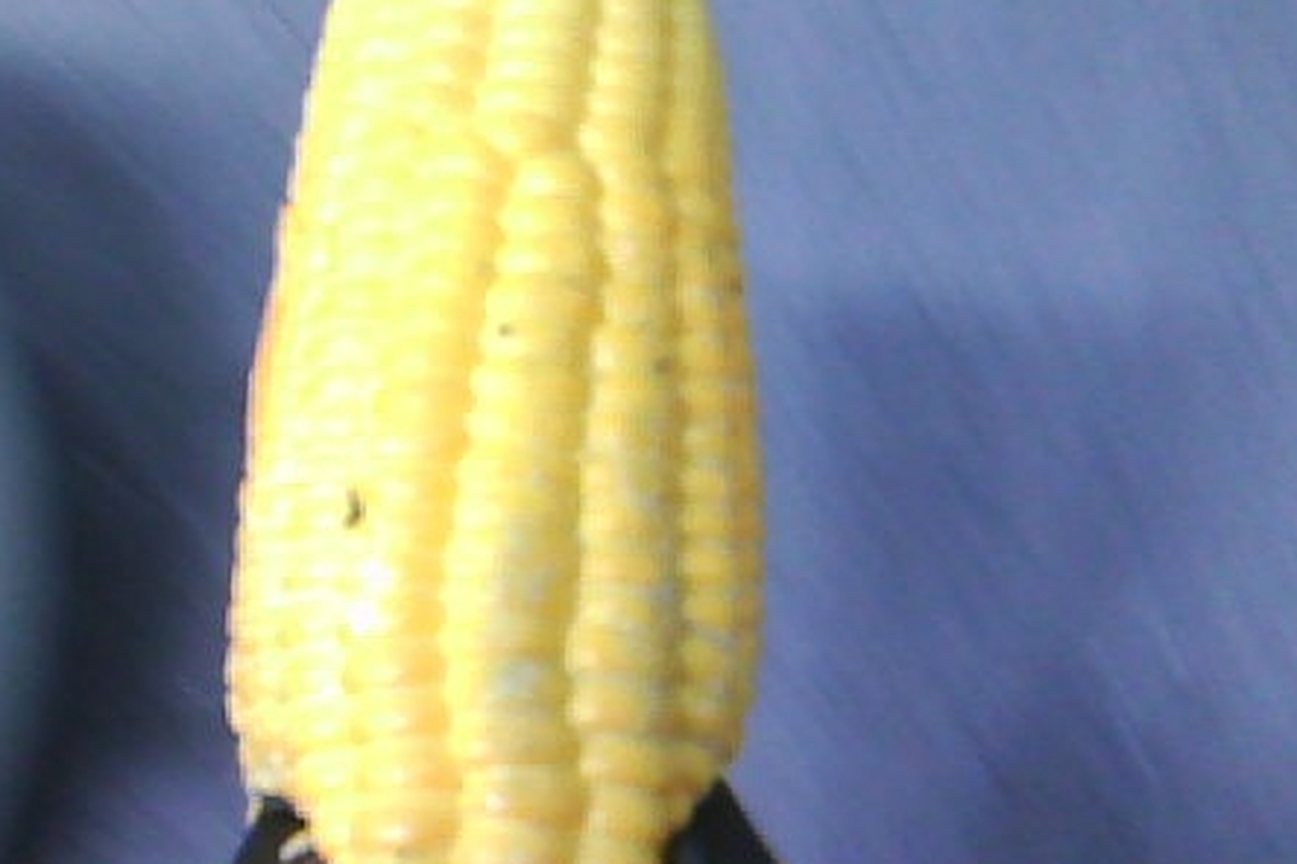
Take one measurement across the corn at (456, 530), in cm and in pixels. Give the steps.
Actual size ≈ 3.6 cm
Opposite edges: (241, 530), (759, 530)
Size in pixels = 759 - 241 = 518 px
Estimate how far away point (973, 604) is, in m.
0.263
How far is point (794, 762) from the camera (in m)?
0.258
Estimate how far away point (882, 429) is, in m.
0.281
